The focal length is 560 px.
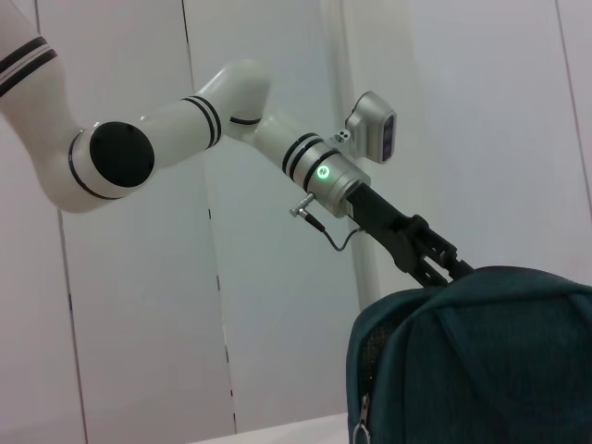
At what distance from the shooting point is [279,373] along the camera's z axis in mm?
1534

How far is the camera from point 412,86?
1119 mm

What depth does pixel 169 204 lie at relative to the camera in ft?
4.973

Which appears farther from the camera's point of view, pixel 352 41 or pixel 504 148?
pixel 352 41

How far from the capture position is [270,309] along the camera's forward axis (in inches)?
59.95

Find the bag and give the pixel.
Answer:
(481,362)

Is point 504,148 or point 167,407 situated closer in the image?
point 504,148

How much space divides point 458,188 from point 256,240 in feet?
2.175

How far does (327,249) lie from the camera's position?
4.890 feet

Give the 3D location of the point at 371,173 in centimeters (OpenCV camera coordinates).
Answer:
(16.8, -12.4, 136.1)

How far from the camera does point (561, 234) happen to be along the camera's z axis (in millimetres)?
773

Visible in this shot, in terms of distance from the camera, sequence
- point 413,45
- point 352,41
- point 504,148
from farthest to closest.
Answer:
point 352,41 > point 413,45 > point 504,148

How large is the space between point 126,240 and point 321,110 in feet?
2.044

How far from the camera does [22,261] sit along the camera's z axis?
144.2cm

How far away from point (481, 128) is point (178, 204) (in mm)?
876

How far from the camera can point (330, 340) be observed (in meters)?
1.507

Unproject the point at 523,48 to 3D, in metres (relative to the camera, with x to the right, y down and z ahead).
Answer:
(0.313, -0.250, 0.804)

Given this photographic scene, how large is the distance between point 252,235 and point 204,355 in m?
0.355
